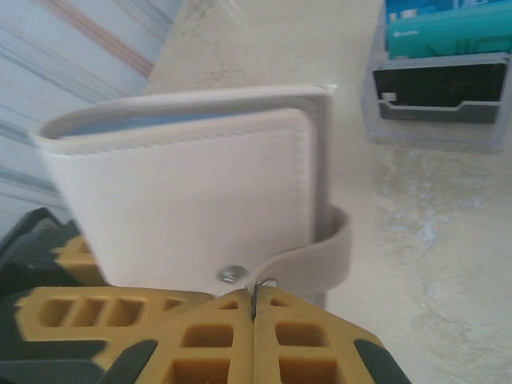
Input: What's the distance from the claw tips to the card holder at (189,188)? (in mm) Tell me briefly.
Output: The gap from the gripper tips to the card holder at (189,188) is around 41 mm.
